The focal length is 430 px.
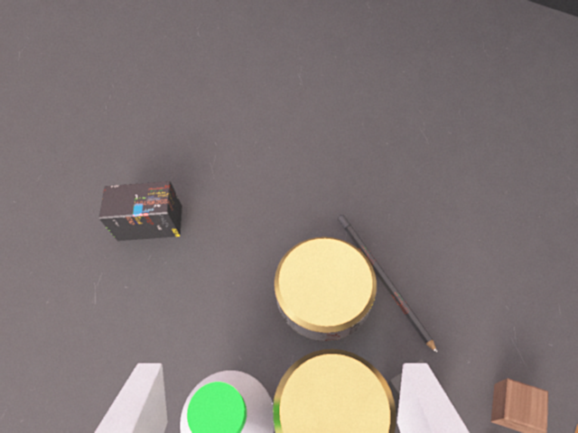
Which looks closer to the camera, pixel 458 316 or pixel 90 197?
pixel 458 316

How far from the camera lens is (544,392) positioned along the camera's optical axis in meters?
0.32

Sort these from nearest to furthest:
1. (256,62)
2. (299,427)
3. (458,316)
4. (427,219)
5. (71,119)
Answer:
1. (299,427)
2. (458,316)
3. (427,219)
4. (71,119)
5. (256,62)

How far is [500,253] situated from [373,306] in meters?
0.13

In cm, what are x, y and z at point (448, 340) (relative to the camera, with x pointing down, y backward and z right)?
(10.5, -36.5, 13.4)

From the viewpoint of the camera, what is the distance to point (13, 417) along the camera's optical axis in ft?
1.14

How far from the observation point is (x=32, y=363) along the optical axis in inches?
14.45

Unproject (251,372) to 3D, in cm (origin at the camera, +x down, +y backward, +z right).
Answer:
(12.9, -35.7, -3.1)

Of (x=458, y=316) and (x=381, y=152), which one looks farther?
(x=381, y=152)

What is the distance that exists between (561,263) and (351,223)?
0.19 metres

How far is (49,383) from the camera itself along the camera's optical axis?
358 millimetres

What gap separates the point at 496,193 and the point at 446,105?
0.407 ft

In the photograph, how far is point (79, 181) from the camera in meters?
0.46

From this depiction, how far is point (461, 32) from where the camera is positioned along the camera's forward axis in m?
0.56

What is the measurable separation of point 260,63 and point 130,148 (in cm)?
19.3

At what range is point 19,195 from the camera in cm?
45.5

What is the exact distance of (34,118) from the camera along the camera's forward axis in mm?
510
